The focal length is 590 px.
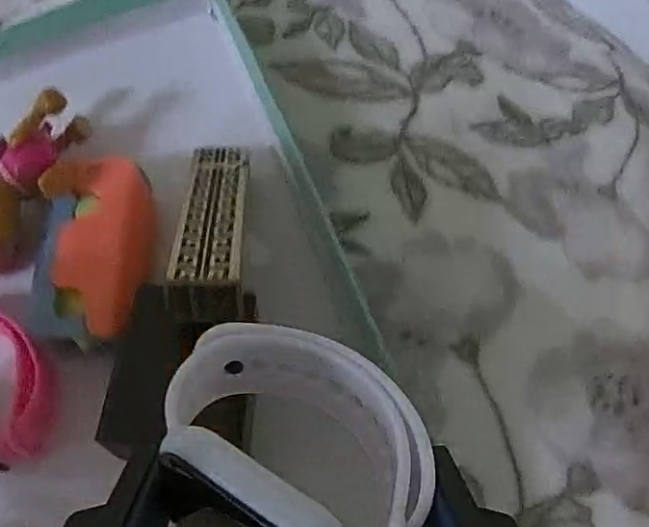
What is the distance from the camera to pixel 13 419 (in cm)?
16.2

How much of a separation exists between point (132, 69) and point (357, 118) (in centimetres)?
10.8

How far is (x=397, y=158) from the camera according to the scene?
235 mm

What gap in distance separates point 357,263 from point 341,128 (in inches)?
2.51

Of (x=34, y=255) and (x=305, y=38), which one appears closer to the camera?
(x=34, y=255)

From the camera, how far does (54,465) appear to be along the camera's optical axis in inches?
6.80

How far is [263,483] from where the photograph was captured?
0.093 m

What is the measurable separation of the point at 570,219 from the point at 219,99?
154 millimetres

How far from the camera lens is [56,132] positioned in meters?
0.240

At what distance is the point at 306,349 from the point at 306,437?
0.064 meters

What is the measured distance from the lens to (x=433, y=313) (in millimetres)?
204

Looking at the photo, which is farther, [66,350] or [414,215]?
[414,215]

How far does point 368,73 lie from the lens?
25.8cm

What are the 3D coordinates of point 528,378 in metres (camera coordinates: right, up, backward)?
(0.070, -0.038, -0.192)

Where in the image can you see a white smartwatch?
(303, 472)

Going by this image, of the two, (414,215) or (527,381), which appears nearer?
(527,381)

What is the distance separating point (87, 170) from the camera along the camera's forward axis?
0.203 meters

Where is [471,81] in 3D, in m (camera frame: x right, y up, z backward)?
(0.068, 0.083, -0.257)
